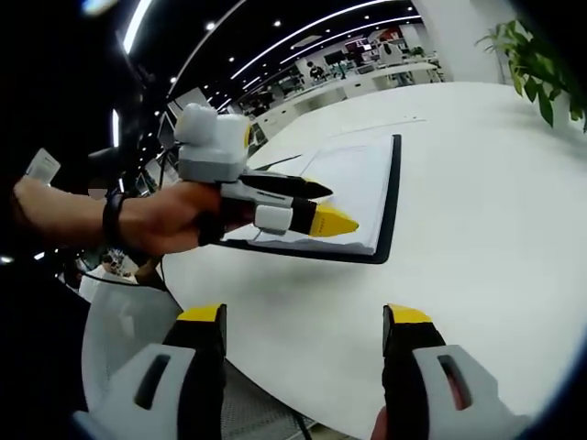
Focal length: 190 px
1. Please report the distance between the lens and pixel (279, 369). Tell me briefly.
Looks like 14.7 cm.
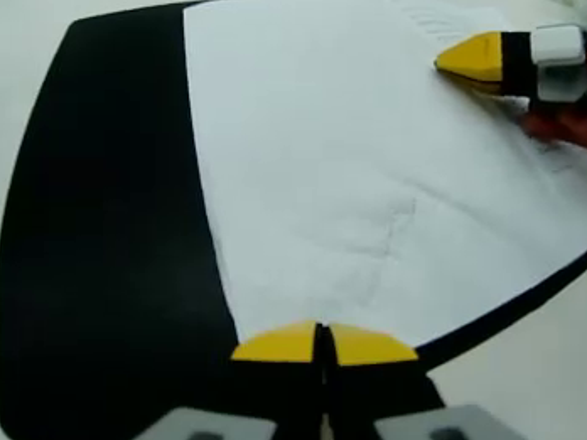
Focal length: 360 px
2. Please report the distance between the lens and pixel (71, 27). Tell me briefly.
Looks like 23.7 cm.
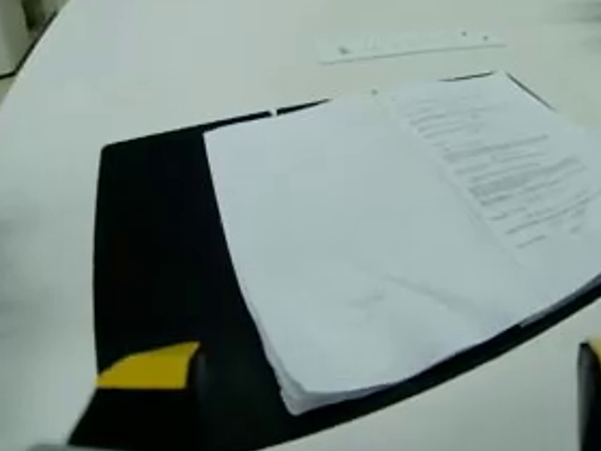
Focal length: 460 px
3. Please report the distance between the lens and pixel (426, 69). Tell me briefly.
Looks like 52.4 cm.
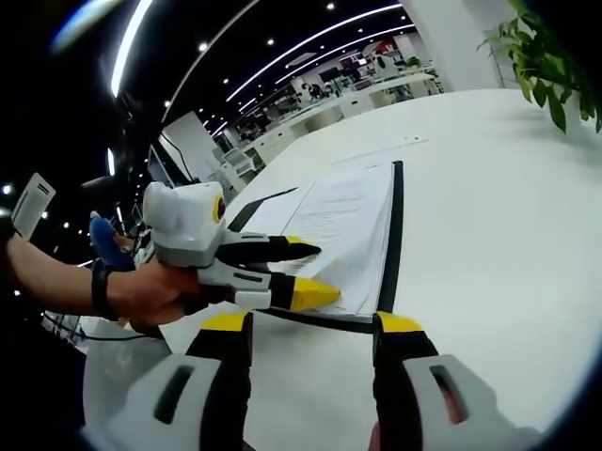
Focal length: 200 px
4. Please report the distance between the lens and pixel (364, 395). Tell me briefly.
Looks like 11.4 cm.
